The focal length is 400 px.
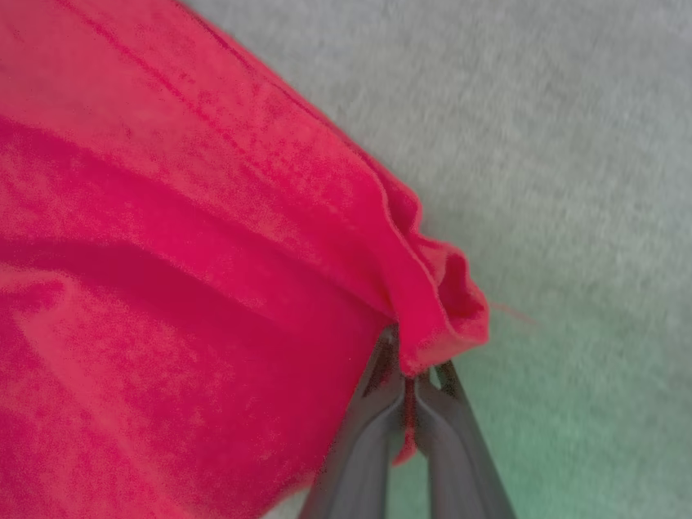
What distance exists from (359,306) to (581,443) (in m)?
0.073

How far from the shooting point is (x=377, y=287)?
106 mm

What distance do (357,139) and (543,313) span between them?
0.070 meters

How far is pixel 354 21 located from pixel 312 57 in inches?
0.62

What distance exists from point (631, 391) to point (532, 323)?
0.036 metres

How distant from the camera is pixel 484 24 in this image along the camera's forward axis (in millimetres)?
112

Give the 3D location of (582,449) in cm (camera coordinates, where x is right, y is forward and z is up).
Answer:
(6.5, 10.4, -5.3)

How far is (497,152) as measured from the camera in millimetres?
109

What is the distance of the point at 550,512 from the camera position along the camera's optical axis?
10.4 centimetres

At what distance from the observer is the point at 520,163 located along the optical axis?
10.8cm

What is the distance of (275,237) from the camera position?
4.24 inches

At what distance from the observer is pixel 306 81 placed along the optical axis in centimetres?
11.3

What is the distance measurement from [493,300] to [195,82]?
0.100 metres

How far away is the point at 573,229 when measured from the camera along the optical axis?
0.348ft

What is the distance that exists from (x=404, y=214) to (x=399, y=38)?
0.051 m

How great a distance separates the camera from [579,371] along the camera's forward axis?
104 mm

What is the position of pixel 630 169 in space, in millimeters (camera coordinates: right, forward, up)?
(82, 106, 26)

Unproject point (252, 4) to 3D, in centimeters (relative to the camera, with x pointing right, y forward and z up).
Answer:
(-2.5, 11.5, 7.0)
